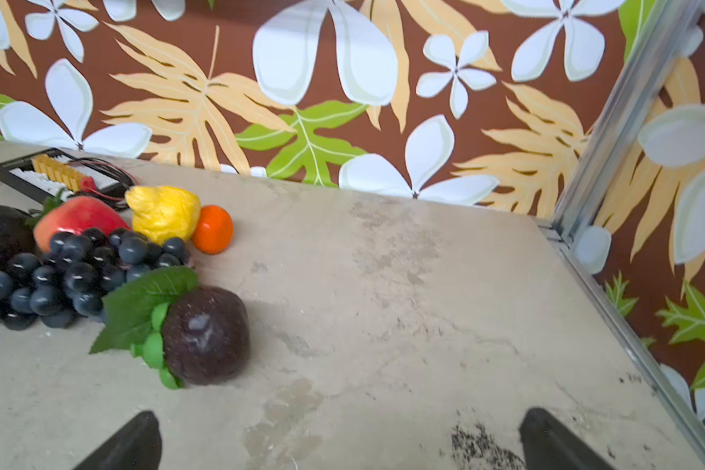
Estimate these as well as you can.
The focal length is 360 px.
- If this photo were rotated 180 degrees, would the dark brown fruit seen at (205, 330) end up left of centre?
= no
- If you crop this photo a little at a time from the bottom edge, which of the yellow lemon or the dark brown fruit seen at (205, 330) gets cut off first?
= the dark brown fruit
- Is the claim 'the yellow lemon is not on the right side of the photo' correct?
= yes
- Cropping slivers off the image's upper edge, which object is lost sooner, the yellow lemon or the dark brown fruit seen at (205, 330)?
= the yellow lemon
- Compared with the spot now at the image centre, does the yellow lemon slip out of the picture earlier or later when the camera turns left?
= later
